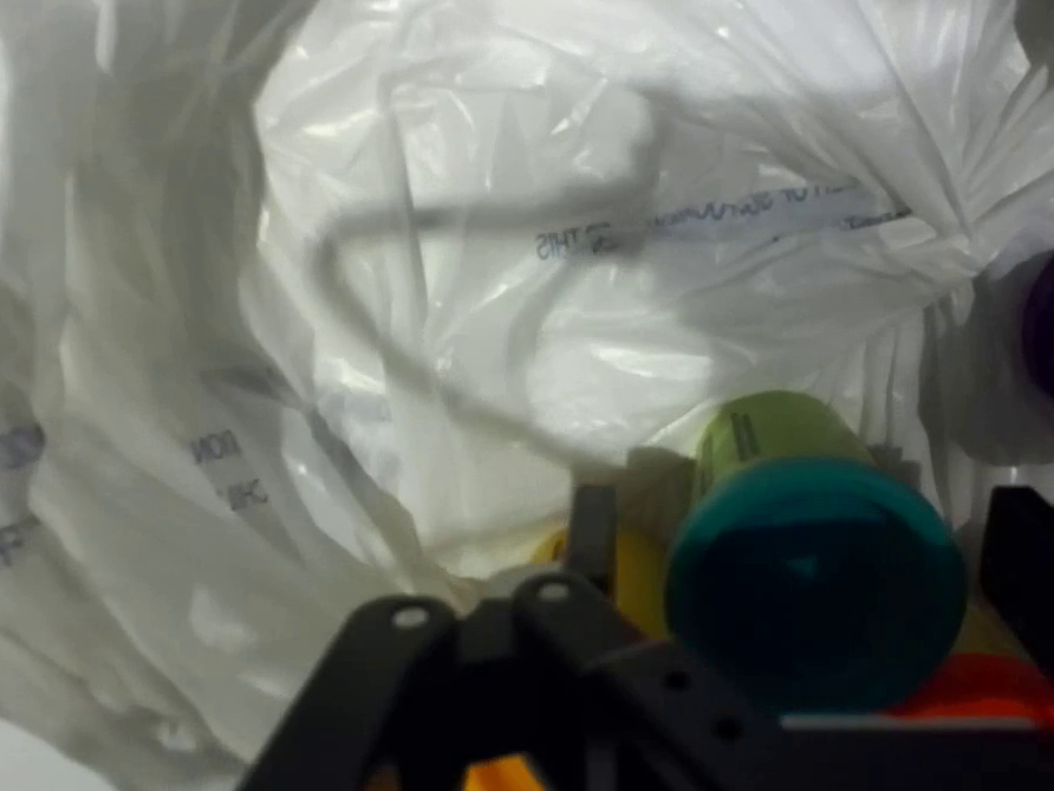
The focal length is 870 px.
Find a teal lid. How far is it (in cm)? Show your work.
Pixel: (815, 572)
Opposite edges: (708, 494), (932, 673)
Size in the image = √((932 − 708)² + (673 − 494)²) = 287 px
True size ≈ 5.0 cm
Distance from the camera = focal length × true size / size in the image = 870 × 5.0 / 287 = 15.2 cm
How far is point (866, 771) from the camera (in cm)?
8.7
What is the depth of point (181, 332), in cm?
16.9
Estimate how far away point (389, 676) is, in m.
0.100
